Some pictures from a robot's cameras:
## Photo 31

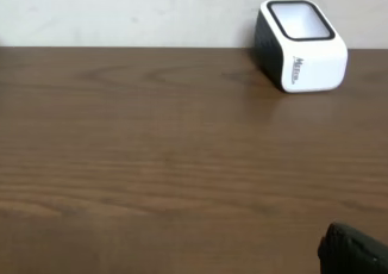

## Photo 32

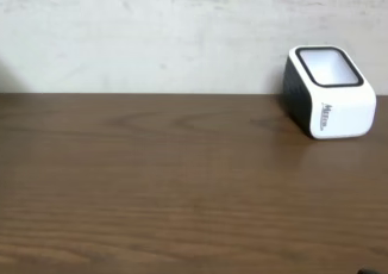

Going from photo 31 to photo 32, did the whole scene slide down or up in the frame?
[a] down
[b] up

a

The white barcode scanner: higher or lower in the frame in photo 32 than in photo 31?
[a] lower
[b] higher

a

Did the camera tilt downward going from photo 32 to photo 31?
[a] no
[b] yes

b

